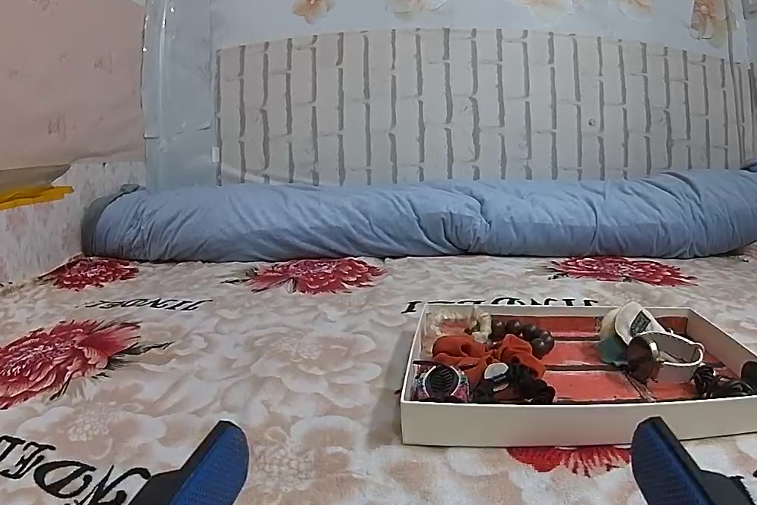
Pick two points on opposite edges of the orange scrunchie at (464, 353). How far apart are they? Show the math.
True size ≈ 9.1 cm
Opposite edges: (434, 361), (540, 361)
Size in pixels = 540 - 434 = 106 px
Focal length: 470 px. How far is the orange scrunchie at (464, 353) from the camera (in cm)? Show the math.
Depth = focal length × true size / size in pixels = 470 × 9.1 / 106 = 40.3 cm
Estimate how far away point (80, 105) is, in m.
0.888
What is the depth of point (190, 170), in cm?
132.0
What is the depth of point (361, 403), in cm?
37.5
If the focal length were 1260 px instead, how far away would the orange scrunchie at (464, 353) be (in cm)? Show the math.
Depth = focal length × true size / size in pixels = 1260 × 9.1 / 106 = 108.2 cm
